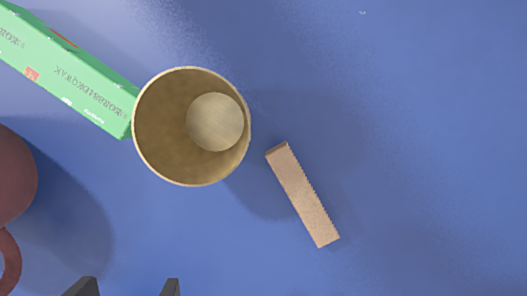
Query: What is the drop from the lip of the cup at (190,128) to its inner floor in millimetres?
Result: 65
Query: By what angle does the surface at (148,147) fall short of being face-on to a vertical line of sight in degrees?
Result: 88
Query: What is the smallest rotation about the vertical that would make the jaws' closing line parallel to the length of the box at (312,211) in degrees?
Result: 59
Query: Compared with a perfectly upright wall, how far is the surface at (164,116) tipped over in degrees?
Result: 8
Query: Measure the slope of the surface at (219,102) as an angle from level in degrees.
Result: 0
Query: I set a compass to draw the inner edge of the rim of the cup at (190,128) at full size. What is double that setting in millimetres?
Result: 53
